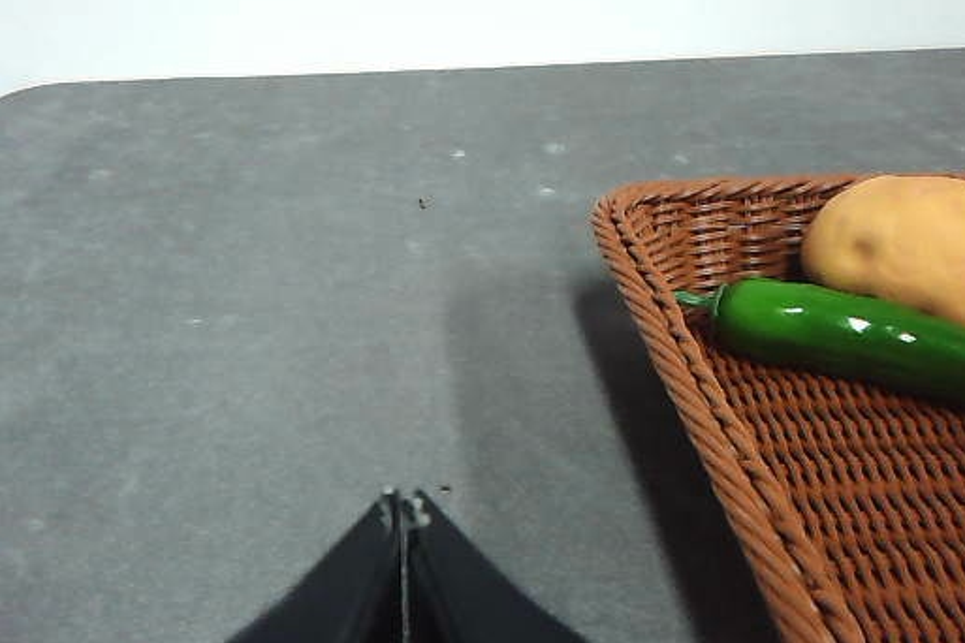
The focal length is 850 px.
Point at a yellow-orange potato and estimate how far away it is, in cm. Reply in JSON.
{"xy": [907, 241], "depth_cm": 31.2}
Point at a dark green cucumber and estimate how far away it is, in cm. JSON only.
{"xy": [841, 333], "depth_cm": 31.4}
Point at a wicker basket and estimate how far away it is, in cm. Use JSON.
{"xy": [691, 367], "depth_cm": 26.2}
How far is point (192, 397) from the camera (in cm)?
35.2
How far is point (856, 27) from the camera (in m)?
0.72
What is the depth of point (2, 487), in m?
0.31
